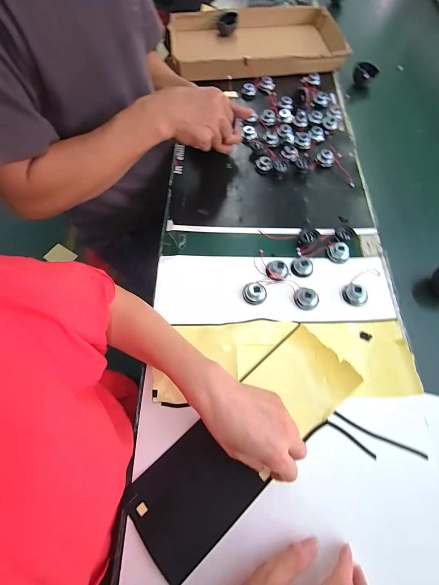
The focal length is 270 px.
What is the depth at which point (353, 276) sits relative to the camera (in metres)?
0.431

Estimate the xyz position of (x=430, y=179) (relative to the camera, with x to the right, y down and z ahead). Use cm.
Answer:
(86.8, -46.5, 109.1)

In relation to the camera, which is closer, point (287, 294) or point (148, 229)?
point (287, 294)

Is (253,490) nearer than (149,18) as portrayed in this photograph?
Yes

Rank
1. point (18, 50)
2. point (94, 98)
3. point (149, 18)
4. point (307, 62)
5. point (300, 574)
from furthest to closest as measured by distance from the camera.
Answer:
point (307, 62) > point (149, 18) > point (94, 98) > point (18, 50) > point (300, 574)

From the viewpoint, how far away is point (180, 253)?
1.486 feet

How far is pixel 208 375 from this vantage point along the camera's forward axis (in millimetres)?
283

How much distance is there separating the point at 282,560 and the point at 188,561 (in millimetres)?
102

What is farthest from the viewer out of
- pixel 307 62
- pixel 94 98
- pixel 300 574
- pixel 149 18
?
pixel 307 62

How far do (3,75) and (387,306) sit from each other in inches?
23.24

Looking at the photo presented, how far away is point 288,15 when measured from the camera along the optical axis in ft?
2.555

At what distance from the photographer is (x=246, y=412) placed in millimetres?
266

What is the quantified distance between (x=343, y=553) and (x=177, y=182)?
58.8 centimetres

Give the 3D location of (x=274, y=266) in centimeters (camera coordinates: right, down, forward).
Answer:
(8.8, -4.2, 42.7)

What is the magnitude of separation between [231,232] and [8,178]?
33.2 cm

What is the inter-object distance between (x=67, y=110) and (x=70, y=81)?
0.039 meters

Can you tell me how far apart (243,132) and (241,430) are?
57.3cm

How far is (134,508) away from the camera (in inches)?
12.05

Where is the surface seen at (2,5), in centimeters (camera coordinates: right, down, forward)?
(-23.4, -30.9, 28.6)

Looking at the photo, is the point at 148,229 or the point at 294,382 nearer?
the point at 294,382

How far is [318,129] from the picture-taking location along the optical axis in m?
0.577

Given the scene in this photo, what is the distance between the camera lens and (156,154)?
21.64 inches

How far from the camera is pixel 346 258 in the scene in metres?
0.446
